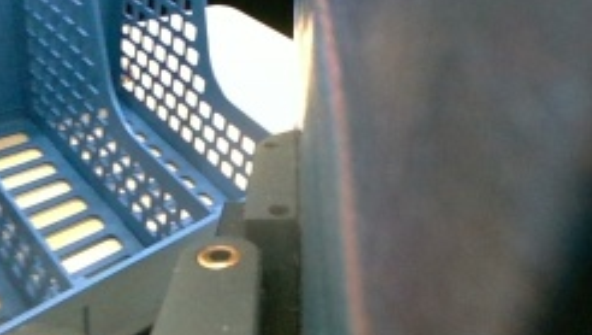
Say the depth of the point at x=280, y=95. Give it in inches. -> The point at x=280, y=95 sits about 23.0 in away.
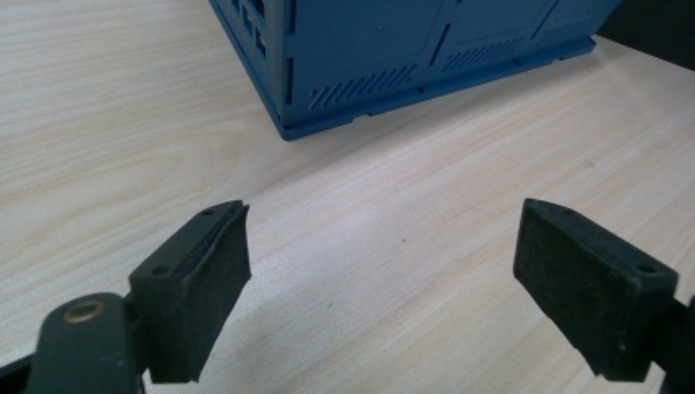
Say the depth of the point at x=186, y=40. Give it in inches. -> The point at x=186, y=40 sits about 7.8 in away.
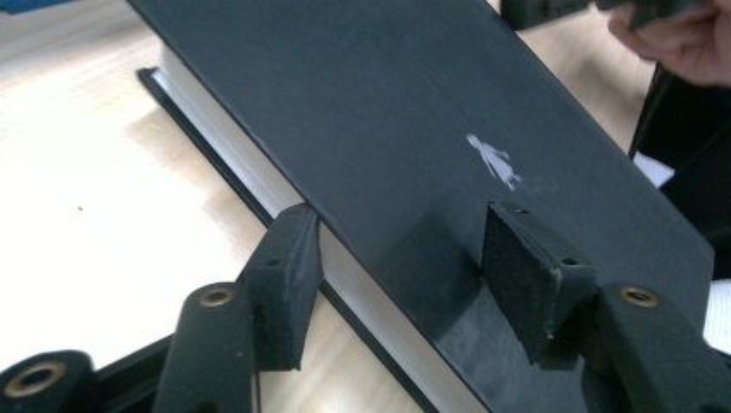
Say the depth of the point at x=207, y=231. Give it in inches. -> The point at x=207, y=231 sits about 4.8 in away.
